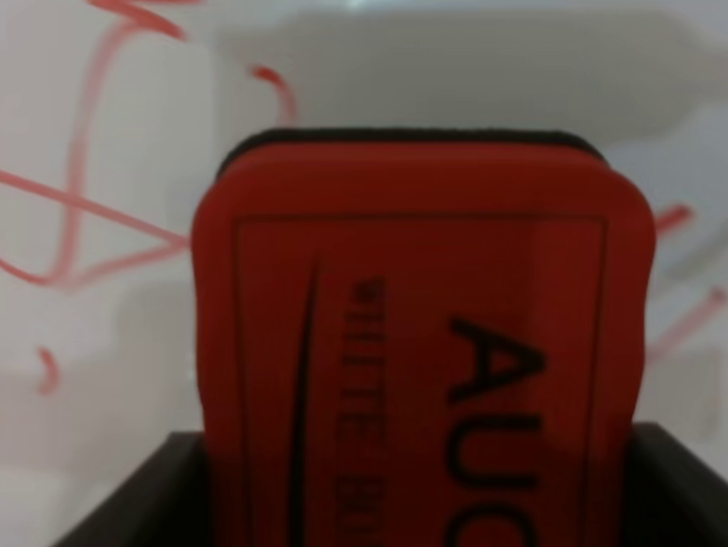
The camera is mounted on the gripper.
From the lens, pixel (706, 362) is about 8.5 in away.
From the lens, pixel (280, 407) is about 4.3 in away.
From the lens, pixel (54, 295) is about 8.1 in away.
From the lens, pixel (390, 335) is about 4.2 in away.
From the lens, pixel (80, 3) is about 7.4 in away.
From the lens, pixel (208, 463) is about 4.4 in away.
